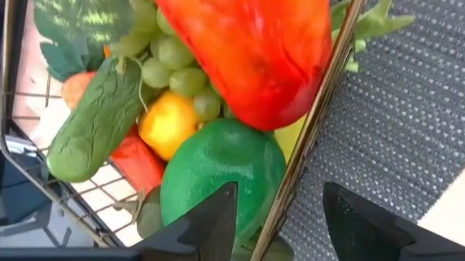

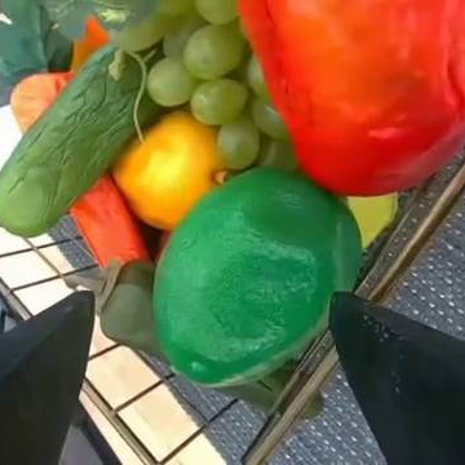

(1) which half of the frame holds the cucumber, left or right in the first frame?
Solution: left
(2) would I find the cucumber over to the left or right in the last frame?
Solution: left
